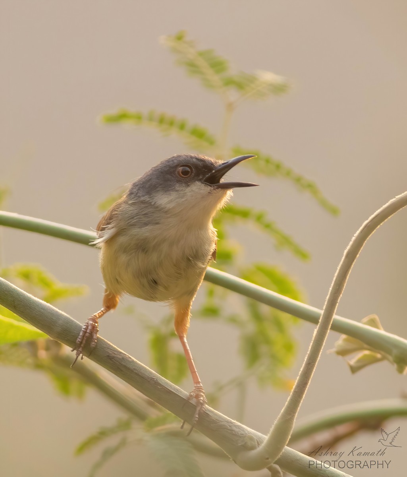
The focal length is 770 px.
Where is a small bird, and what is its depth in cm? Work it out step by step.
Location: (163, 243)
Endpoints: (190, 154), (190, 431)
Apparent size = 431 - 154 = 277 px
Actual size ≈ 7.6 cm
Depth = focal length · actual size / apparent size = 770 · 7.6 / 277 = 21.1 cm
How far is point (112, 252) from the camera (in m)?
0.211
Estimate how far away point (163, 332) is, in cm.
22.6
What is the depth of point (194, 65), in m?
0.220
